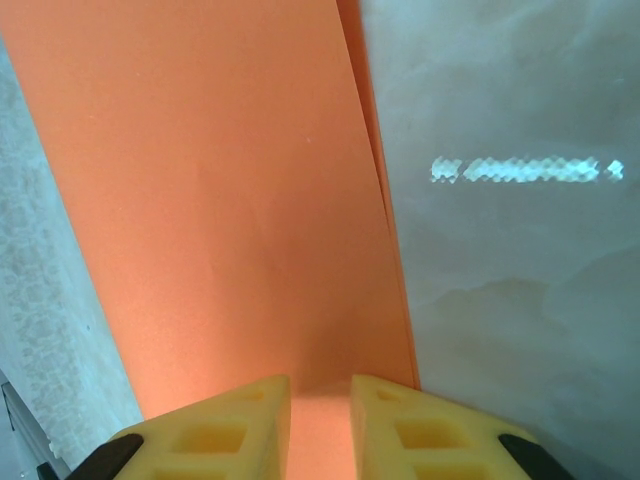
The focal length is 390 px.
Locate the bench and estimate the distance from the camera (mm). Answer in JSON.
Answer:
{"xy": [500, 300], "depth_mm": 67}

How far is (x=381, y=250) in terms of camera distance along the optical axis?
8.0 cm

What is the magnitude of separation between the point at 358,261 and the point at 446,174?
2.6 centimetres

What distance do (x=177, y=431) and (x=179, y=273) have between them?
7.3 centimetres

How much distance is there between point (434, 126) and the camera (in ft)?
0.225

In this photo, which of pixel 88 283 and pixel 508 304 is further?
pixel 88 283

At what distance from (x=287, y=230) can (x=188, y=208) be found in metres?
0.042

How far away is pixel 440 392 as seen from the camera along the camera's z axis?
79 mm

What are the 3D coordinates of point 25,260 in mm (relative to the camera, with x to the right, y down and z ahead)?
(-228, 13, 301)

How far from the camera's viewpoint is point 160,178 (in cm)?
12.6

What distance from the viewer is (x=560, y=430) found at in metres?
0.065

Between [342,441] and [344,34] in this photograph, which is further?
[342,441]

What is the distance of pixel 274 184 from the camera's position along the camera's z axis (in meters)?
0.093

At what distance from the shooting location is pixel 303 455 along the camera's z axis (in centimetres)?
11.0

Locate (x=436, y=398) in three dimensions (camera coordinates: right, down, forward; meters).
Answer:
(0.022, 0.030, 0.076)

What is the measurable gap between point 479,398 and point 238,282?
6.7 cm

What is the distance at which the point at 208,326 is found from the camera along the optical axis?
4.96 inches

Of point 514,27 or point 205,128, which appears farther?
point 205,128
